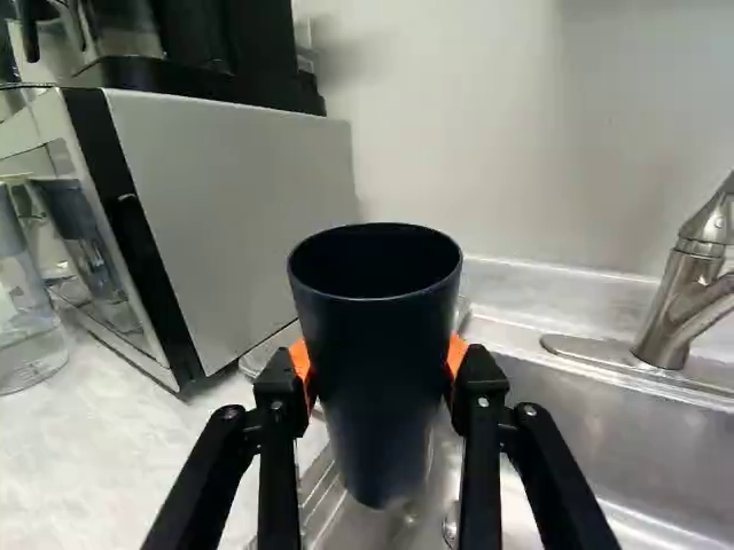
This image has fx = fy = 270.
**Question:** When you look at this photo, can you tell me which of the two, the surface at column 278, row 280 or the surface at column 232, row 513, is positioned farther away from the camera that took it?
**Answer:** the surface at column 278, row 280

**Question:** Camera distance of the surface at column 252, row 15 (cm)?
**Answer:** approximately 32.4 centimetres

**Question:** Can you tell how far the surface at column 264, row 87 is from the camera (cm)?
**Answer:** approximately 35.3 centimetres

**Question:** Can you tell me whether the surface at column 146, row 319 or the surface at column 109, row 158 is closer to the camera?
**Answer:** the surface at column 109, row 158

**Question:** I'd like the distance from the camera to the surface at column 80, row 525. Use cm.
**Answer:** approximately 21.0 centimetres

